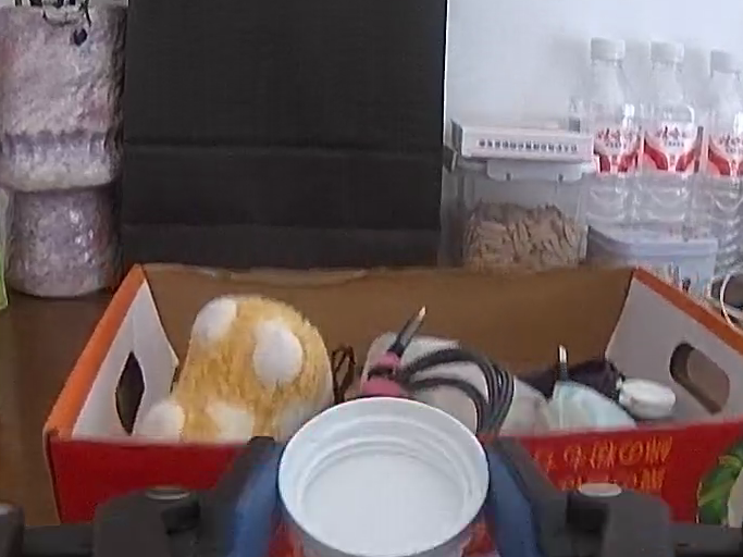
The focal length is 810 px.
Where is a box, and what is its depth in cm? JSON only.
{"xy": [617, 313], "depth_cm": 54.0}
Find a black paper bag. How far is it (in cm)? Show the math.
Pixel: (284, 34)
Endpoints: (128, 26), (445, 35)
Apparent size = √((445 - 128)² + (35 - 26)²) = 317 px
Physical size ≈ 25.1 cm
Depth = focal length · physical size / apparent size = 810 · 25.1 / 317 = 64.1 cm
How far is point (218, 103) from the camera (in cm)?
62.4
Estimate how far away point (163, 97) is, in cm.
61.9
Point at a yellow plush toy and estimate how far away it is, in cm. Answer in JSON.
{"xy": [255, 373], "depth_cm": 32.6}
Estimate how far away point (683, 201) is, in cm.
73.7
